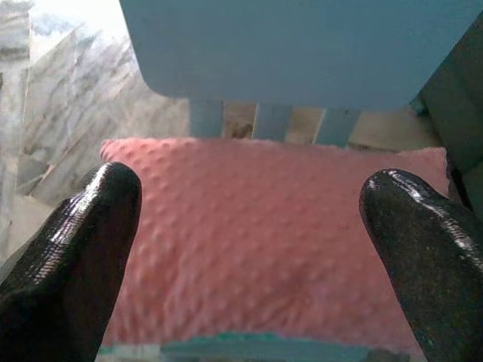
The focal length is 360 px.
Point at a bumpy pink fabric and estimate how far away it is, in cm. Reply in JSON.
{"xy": [253, 243], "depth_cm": 33.8}
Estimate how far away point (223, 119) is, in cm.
46.6
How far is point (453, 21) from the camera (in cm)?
33.1
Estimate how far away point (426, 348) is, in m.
0.08
